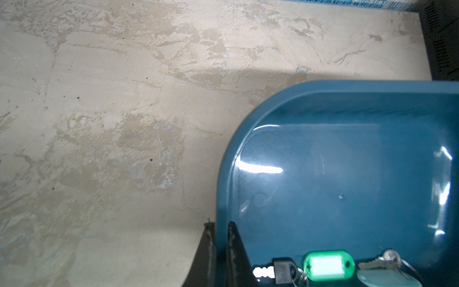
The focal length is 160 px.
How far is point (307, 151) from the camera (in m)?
0.14
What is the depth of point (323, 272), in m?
0.13
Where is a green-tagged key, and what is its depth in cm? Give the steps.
Pixel: (327, 265)
Opposite edges: (303, 267), (354, 264)
Apparent span = √((354 - 303)² + (267 - 264)²) = 51 px
Actual span ≈ 4.4 cm
Depth = focal length · actual span / apparent span = 160 · 4.4 / 51 = 13.8 cm
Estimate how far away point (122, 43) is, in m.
0.22
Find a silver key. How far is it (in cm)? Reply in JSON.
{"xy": [389, 260], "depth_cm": 13.9}
